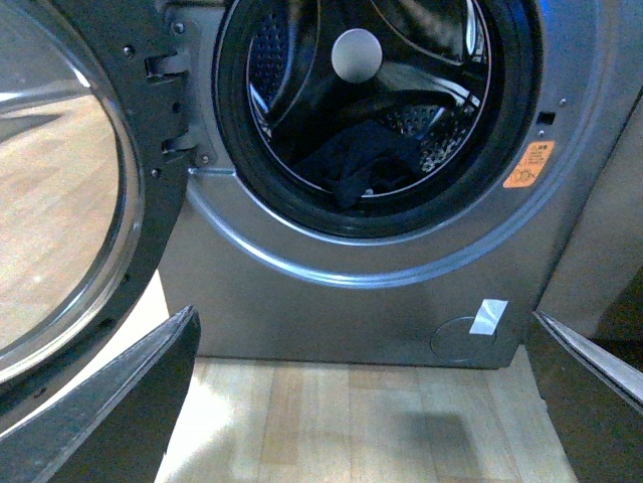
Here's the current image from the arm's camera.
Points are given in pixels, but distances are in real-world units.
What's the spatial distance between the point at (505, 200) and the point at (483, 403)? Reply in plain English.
The point at (505, 200) and the point at (483, 403) sit about 35.4 cm from each other.

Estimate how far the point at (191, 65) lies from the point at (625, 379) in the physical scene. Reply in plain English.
A straight line from the point at (625, 379) to the point at (191, 65) would be 47.3 cm long.

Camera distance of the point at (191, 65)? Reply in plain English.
Seen from the camera, the point at (191, 65) lies at a depth of 43.9 cm.

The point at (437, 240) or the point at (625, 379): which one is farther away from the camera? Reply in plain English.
Of the point at (437, 240) and the point at (625, 379), the one sitting further away is the point at (437, 240).

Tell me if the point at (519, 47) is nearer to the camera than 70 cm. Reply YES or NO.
YES

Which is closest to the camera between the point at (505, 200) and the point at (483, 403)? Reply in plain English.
When the point at (505, 200) and the point at (483, 403) are compared by distance to the camera, the closer is the point at (505, 200).

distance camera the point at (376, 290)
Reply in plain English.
The point at (376, 290) appears at a camera distance of 63.1 cm.

